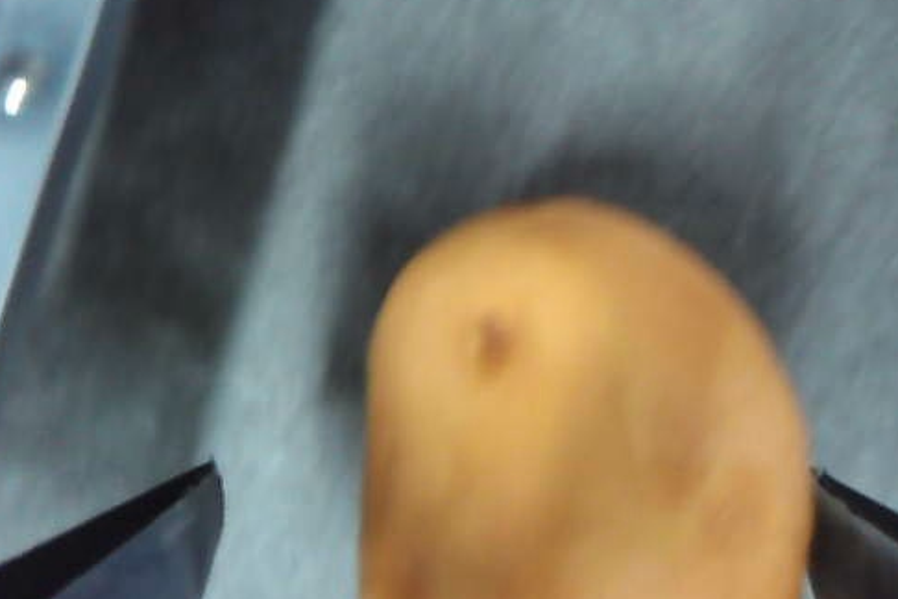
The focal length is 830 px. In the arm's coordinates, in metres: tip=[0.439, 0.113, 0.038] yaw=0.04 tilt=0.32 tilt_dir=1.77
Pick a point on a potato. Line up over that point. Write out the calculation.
Potato: pixel (590, 507)
Going straight down, the gripper lands at: (523, 485)
Error right in the picture ≈ 0.009 m
Error up in the picture ≈ 0.007 m, ignoring height (the point only appears below the landing spot because of the viewpoint)
Picture right, in the arm's axes = (cos(yaw), sin(yaw)) = (cos(0.04), sin(0.04)) = (0.999, 0.040)
Picture up, in the arm's axes = (-sin(yaw), cos(yaw)) = (-0.040, 0.999)
Move = error right × picture right + error up × picture up = 0.009 × (0.999, 0.040) + 0.007 × (-0.040, 0.999) = (0.009, 0.007) m
Target = tip + move = (0.439, 0.113) + (0.009, 0.007) = (0.448, 0.120) m
Distance to move = √(0.009² + 0.007²) = 0.011 m
Lined up before moving (within 0.02 m)? 0.011 < 0.02, so yes
